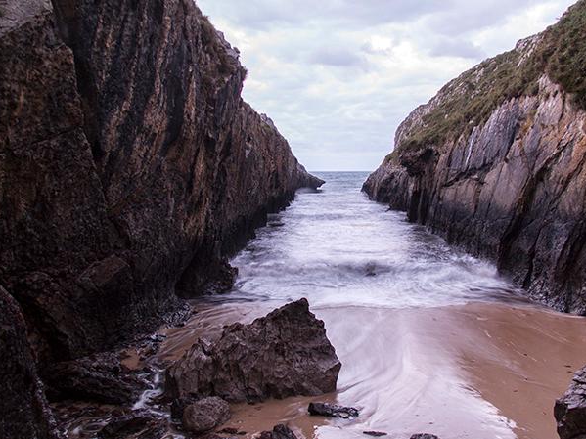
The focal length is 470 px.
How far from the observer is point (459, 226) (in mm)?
20433

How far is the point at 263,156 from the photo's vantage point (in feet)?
105

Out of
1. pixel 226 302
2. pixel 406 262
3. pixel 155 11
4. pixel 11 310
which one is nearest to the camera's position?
pixel 11 310

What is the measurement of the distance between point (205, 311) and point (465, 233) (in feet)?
40.1

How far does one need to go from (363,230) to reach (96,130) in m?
20.9

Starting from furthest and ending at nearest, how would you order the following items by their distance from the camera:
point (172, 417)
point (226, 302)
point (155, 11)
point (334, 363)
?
point (226, 302), point (155, 11), point (334, 363), point (172, 417)

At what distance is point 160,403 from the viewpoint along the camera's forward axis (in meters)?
6.69

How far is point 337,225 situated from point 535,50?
15.5 metres

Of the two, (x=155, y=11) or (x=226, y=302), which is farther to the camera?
(x=226, y=302)

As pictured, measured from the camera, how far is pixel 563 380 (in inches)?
284

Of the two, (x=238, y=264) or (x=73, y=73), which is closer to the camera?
(x=73, y=73)

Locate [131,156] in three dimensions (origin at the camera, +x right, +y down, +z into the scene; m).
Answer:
(-3.18, -1.24, 9.45)

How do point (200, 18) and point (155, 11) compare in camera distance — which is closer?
point (155, 11)

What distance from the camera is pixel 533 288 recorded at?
1250cm

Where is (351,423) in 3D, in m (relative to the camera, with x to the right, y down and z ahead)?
(0.76, 2.65, 6.08)

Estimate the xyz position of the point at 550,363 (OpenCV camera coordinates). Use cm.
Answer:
(443, 248, 797)

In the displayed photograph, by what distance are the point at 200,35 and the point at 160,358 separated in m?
8.93

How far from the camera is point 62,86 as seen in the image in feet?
23.5

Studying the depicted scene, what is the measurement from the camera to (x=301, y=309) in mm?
7773

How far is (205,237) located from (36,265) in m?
6.96

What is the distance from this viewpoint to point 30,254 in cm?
695

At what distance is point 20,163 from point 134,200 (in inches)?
124

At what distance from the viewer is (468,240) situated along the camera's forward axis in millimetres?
18846
